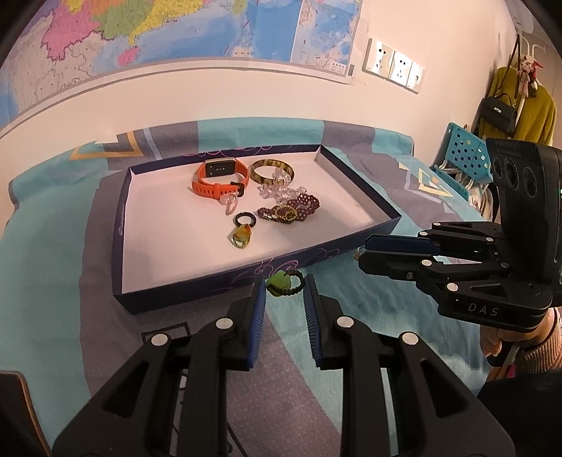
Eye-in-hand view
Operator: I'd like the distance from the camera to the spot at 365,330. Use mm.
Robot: Approx. 73 millimeters
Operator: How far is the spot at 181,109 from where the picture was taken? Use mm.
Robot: Approx. 292 millimeters
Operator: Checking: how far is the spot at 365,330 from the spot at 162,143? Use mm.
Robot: Approx. 368 millimeters
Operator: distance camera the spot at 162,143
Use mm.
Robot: Approx. 298 millimeters
